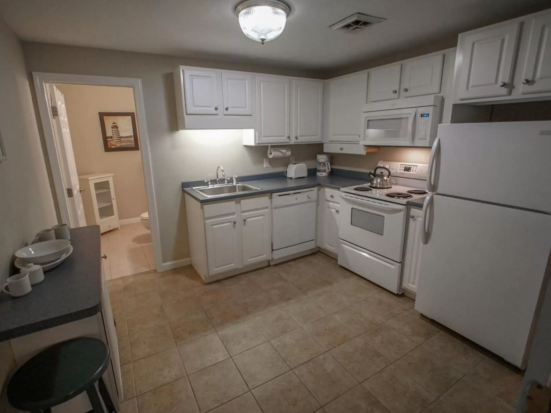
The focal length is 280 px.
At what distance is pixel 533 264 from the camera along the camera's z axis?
1.75 meters

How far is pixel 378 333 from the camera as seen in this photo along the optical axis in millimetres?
2246

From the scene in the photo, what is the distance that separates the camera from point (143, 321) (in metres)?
2.39

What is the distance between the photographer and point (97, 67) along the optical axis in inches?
101

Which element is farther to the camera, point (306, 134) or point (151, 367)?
point (306, 134)

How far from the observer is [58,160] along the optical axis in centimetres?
256

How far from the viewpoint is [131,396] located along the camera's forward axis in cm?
170

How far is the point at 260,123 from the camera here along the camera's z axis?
3.21 meters

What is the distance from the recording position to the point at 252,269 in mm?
3265

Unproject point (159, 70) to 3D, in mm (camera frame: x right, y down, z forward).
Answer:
(-1173, -1369, 2829)

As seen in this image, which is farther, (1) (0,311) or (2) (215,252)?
(2) (215,252)

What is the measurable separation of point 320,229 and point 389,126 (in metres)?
1.40

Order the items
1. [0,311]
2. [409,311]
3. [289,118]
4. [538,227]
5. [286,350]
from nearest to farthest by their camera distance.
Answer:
[0,311] → [538,227] → [286,350] → [409,311] → [289,118]

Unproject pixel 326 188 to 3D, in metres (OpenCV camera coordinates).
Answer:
(0.59, -0.21, 3.35)

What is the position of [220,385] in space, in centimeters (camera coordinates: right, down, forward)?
(-35, 113, 178)

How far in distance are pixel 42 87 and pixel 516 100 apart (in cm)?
369

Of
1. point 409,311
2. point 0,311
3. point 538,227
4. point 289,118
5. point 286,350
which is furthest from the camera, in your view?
point 289,118

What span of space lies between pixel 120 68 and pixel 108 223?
276cm

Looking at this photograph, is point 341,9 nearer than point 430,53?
Yes

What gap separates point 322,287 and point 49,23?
10.2 feet

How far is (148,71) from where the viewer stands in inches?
110

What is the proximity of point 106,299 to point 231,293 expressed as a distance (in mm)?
1273

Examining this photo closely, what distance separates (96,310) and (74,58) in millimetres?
2418
